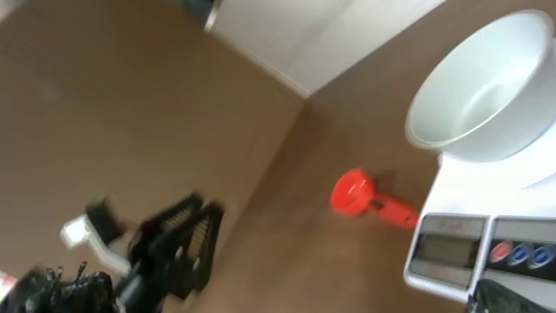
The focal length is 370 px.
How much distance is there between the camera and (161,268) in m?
0.354

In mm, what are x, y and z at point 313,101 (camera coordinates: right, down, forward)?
(102, -154, 1036)

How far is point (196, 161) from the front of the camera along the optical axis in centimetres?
102.1

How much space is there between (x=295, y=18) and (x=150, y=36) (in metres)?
0.437

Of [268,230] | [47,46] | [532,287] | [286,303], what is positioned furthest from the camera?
[47,46]

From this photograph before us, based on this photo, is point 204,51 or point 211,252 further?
point 204,51

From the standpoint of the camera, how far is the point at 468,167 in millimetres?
288

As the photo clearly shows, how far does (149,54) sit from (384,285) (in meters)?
0.932

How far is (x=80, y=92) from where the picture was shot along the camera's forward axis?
967 millimetres

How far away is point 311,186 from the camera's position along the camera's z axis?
67.3 centimetres

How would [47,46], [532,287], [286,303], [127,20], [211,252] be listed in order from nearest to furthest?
[532,287] < [211,252] < [286,303] < [47,46] < [127,20]

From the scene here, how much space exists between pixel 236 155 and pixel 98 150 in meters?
0.356

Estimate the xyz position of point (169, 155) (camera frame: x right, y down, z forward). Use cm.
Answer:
(-29.1, -0.1, 100.2)

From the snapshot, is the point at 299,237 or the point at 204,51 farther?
the point at 204,51

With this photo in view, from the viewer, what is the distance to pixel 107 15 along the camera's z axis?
1.033 m

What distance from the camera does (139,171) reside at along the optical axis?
0.969 metres

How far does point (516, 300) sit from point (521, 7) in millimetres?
471

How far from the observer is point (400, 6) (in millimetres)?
706

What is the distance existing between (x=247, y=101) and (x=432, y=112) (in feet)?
2.718

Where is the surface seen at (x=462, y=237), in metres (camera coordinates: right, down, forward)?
(0.144, 0.063, 0.276)

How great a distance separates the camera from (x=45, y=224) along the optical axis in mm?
878

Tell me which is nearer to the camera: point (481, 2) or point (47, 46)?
point (481, 2)

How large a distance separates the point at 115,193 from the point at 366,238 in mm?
726
